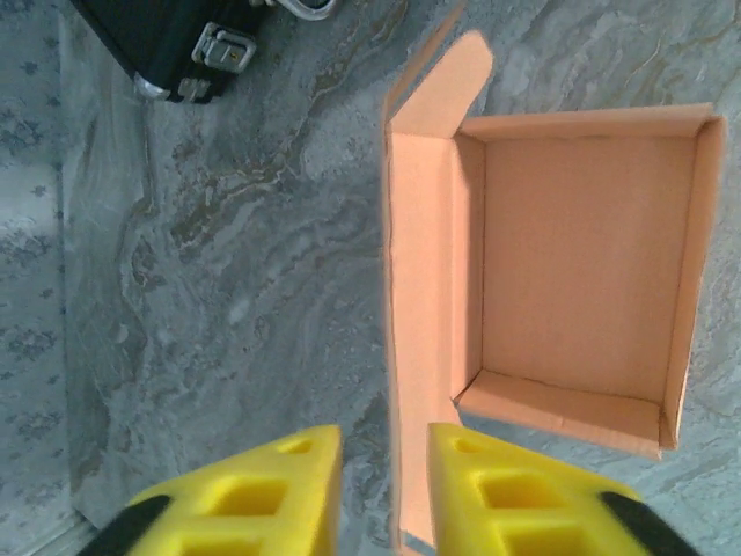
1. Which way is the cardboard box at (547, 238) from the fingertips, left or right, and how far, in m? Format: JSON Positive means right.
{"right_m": 0.090}
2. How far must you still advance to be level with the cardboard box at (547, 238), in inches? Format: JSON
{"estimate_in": 6.5}
